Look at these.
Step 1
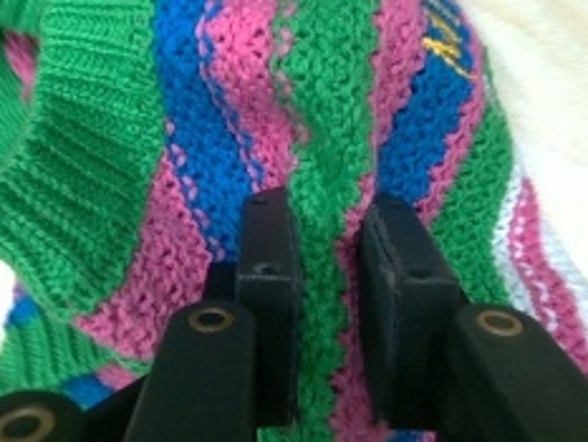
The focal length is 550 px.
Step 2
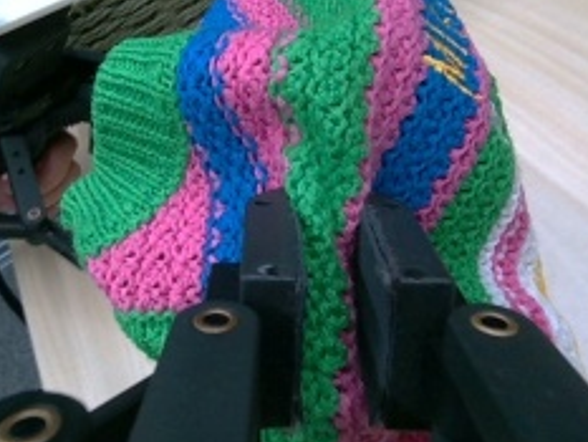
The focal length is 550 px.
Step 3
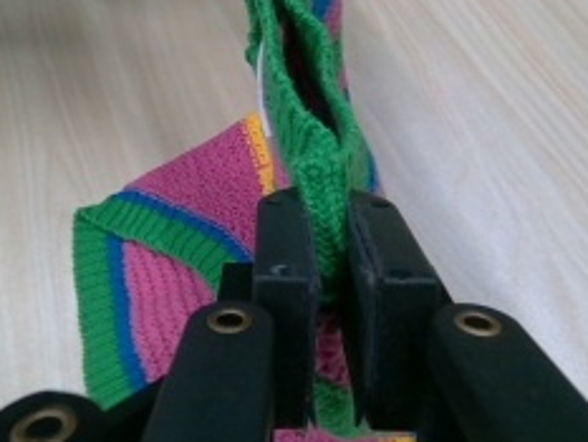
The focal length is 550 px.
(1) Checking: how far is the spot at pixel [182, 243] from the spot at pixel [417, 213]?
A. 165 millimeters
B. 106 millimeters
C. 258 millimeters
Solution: B.
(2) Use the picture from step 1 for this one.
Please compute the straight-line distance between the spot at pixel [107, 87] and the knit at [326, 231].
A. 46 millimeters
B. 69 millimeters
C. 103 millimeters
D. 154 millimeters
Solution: A.
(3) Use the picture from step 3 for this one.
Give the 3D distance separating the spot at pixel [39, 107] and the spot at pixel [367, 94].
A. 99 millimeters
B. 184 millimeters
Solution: B.
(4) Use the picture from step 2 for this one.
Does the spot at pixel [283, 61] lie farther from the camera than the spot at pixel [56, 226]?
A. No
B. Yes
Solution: A.
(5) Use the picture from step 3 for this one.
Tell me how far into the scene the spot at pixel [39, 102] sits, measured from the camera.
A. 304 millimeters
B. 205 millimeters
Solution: A.
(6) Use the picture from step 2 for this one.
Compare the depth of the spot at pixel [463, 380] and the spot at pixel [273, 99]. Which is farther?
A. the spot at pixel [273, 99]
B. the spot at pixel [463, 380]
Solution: A.
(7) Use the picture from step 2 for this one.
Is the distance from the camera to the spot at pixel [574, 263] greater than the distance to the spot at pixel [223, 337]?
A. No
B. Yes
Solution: B.
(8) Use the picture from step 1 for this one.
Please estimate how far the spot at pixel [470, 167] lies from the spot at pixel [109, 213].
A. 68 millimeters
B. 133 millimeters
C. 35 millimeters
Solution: A.
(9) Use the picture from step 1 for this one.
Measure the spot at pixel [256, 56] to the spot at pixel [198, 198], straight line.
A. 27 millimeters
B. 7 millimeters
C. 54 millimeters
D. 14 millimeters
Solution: A.
